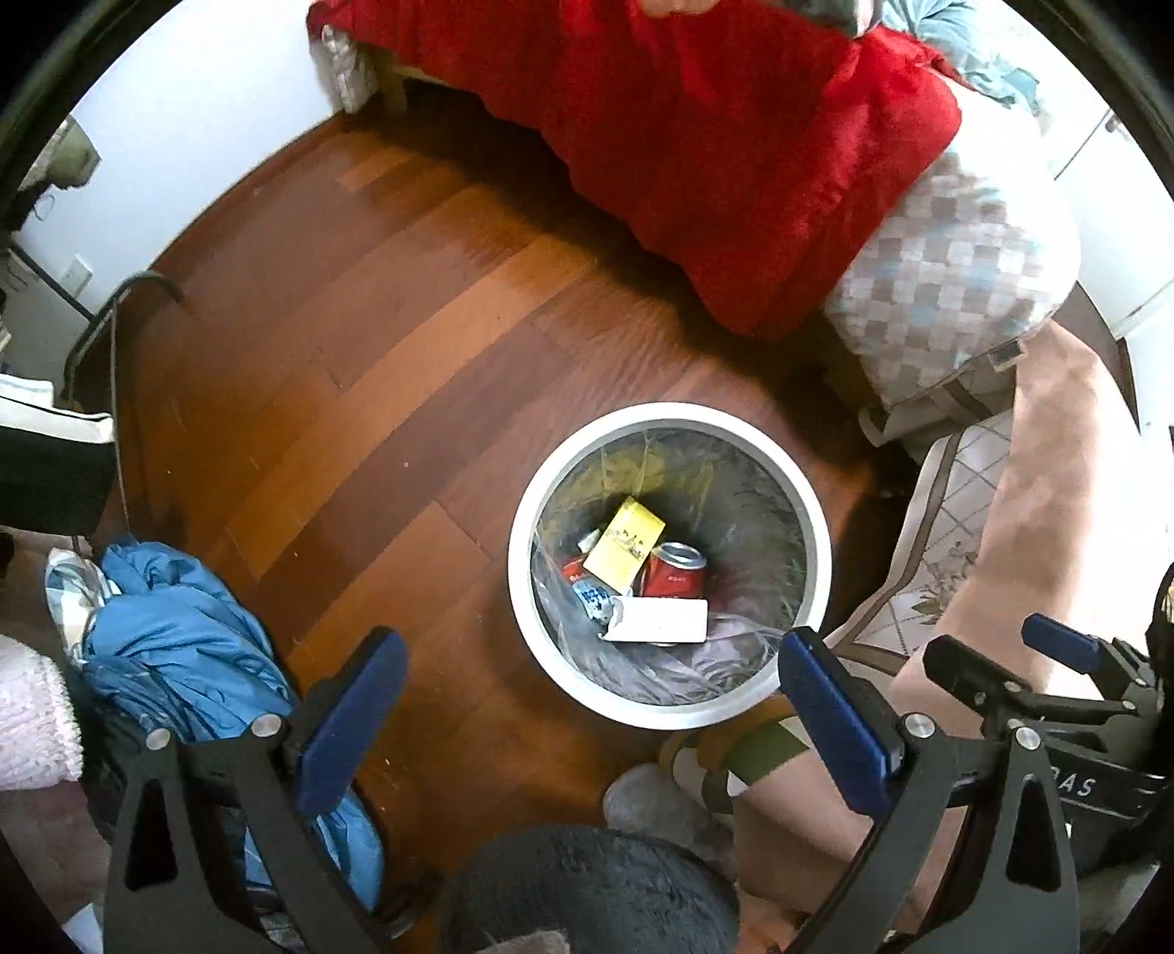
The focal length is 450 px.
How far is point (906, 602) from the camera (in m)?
0.349
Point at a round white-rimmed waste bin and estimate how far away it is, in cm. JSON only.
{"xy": [800, 507], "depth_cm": 33.2}
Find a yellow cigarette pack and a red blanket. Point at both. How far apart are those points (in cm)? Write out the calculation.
Yellow cigarette pack: pixel (624, 541), depth ≈ 47.5 cm
Red blanket: pixel (698, 147), depth ≈ 40.8 cm
Difference in the image plane ≈ 47.5 cm
Depth difference = 47.5 - 40.8 = 6.7 cm
Total distance = sqrt(difference in the image plane^2 + depth difference^2) = sqrt(47.5^2 + 6.7^2) = 48.0 cm
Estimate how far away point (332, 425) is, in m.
0.606
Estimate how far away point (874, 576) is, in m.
0.595
